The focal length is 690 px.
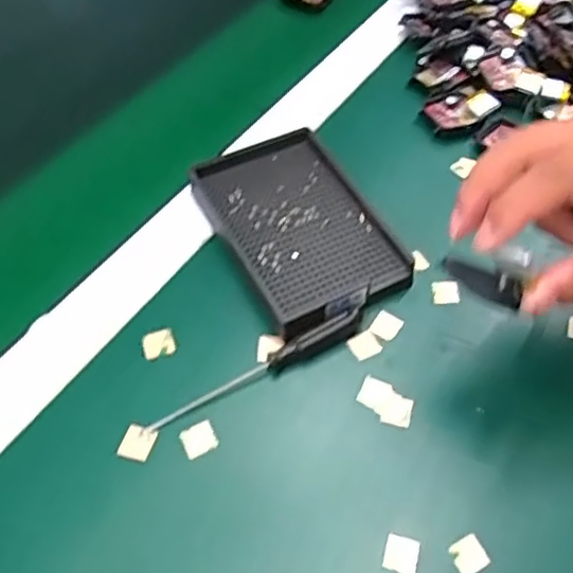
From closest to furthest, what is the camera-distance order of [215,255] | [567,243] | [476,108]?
[567,243], [215,255], [476,108]

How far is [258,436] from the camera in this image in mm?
369

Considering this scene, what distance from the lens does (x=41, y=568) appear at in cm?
33.9

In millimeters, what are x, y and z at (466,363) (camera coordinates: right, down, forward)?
(104, 45, 389)

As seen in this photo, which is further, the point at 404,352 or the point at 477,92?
the point at 477,92

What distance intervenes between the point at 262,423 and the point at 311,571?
0.079 m

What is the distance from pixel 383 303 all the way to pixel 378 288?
0.011 m

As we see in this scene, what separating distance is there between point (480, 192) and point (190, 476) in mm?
200

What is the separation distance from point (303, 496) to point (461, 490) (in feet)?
0.262

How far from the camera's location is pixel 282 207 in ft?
1.465

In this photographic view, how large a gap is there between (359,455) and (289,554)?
2.32 inches

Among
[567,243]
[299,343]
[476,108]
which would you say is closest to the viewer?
[567,243]

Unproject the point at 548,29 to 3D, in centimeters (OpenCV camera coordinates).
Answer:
(21.3, -21.0, 53.2)

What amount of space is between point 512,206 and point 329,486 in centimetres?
16.7

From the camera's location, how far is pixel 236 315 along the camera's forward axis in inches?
16.37

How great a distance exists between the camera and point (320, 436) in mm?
367

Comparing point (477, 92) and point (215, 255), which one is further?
point (477, 92)

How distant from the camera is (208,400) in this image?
0.382 metres

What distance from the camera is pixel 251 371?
390 mm

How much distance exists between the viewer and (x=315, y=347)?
391 millimetres

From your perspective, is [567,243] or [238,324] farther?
[238,324]

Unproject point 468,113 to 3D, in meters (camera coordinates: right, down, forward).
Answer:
(0.137, -0.130, 0.501)

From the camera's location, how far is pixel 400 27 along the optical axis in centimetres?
57.4
